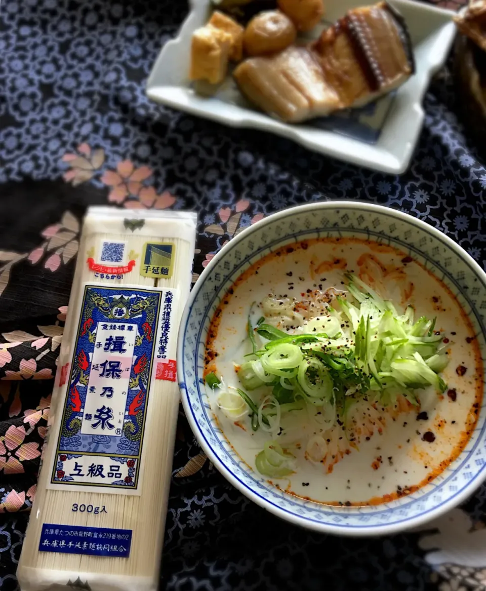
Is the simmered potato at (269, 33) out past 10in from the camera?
yes
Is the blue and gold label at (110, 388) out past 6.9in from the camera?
yes
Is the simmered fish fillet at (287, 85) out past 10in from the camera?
yes
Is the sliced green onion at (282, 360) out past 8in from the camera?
yes
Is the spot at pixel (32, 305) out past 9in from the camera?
yes
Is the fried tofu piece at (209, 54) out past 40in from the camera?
no
